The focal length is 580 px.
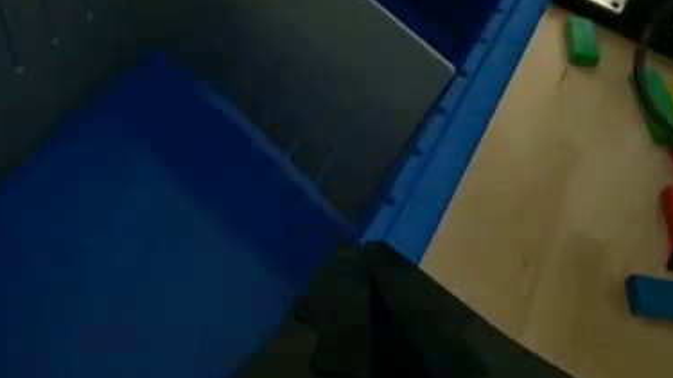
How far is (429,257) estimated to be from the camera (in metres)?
0.474

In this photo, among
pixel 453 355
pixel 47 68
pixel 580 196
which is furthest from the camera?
pixel 580 196

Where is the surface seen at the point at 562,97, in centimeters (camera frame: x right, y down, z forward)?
(23.3, -9.5, 60.5)

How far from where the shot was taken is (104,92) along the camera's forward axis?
1.528 feet

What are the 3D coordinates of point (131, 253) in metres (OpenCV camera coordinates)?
(-0.147, 0.046, 0.412)

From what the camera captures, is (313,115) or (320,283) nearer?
(320,283)

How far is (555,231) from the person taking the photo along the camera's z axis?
51.0cm

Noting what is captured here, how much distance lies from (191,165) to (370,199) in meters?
0.145

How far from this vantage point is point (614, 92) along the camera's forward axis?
0.625 metres

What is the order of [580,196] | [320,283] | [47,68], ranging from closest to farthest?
[320,283], [47,68], [580,196]

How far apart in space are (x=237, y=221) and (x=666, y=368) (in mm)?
349

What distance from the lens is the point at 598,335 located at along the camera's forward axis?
464 millimetres

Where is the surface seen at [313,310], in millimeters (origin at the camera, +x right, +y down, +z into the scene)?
(-3, 16, 76)

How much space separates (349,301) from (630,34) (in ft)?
2.346

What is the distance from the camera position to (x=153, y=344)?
1.259 feet

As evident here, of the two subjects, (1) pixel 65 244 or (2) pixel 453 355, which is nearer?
(2) pixel 453 355

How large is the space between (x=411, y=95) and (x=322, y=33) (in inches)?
2.80

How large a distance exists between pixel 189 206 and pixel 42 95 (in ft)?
0.429

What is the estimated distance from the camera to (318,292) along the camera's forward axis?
8.1cm

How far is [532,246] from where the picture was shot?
498 millimetres

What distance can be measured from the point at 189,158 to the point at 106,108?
0.079 meters

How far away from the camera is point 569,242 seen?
507mm
